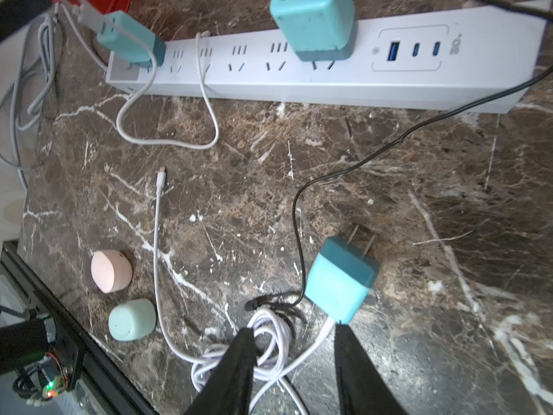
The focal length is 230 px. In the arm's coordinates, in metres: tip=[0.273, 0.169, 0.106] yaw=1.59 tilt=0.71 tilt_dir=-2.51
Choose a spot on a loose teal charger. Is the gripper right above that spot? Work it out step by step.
Loose teal charger: pixel (341, 278)
Spot straight below the gripper: (340, 297)
Offset right in the picture: about 0.001 m
Offset up in the picture: about 0.012 m
Picture right, in the arm's axes = (cos(yaw), sin(yaw)) = (cos(1.59), sin(1.59)) = (-0.019, 1.000)
Picture up, in the arm's axes = (-sin(yaw), cos(yaw)) = (-1.000, -0.019)
Move = offset right * picture right + offset up * picture up = 0.001 * (-0.019, 1.000) + 0.012 * (-1.000, -0.019) = (-0.012, 0.001) m
New position = tip + move = (0.273, 0.169) + (-0.012, 0.001) = (0.261, 0.170) m
Distance to move = sqrt((-0.012)^2 + 0.001^2) = 0.012 m
Lined up (within 0.02 m)? 0.012 < 0.02, so yes
